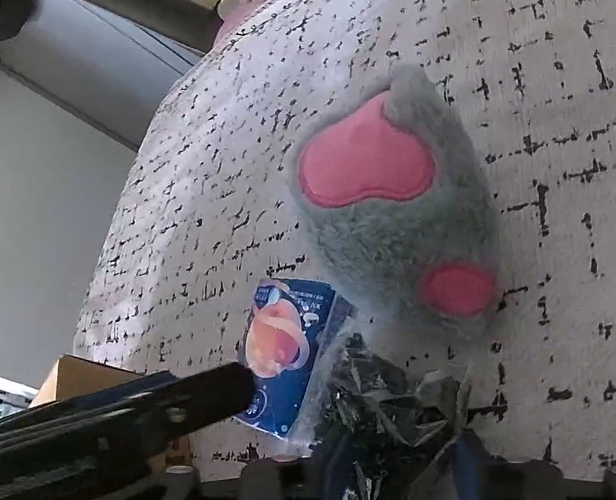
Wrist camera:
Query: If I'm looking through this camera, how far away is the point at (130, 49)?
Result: 1.324 m.
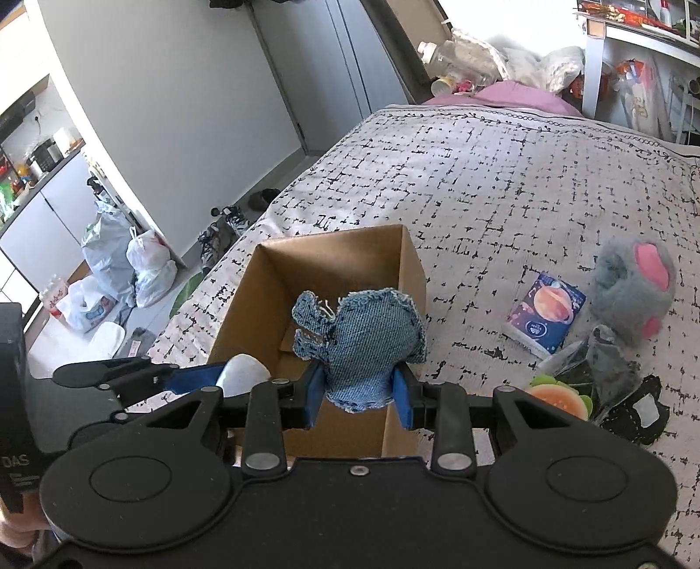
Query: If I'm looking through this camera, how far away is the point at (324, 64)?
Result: 1.217 m.
